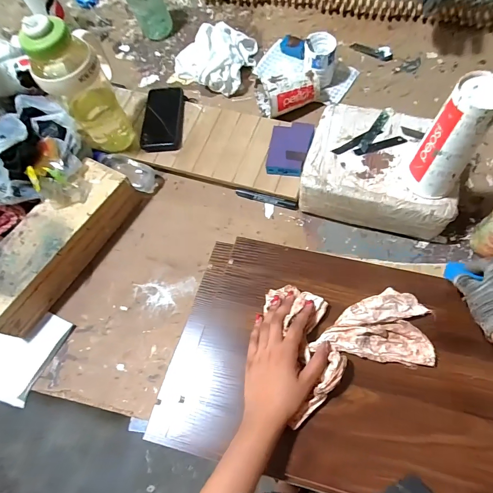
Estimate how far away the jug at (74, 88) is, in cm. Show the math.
Opposite edges: (24, 17), (132, 144)
Actual size ≈ 31.7 cm
Size in the image = √((132 − 24)² + (144 − 17)²) = 167 px
Focal length ≈ 330 px
Distance from the camera = focal length × actual size ÷ size in the image = 330 × 31.7 ÷ 167 = 62.6 cm
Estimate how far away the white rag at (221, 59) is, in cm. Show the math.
Opposite edges: (221, 21), (187, 83)
Actual size ≈ 17.3 cm
Size in the image = √((221 − 187)² + (83 − 21)²) = 71 px
Distance from the camera = focal length × actual size ÷ size in the image = 330 × 17.3 ÷ 71 = 80.4 cm
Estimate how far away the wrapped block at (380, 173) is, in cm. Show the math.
Opposite edges: (305, 158), (459, 191)
Actual size ≈ 30.7 cm
Size in the image = √((459 − 305)² + (191 − 158)²) = 157 px
Distance from the camera = focal length × actual size ÷ size in the image = 330 × 30.7 ÷ 157 = 64.5 cm
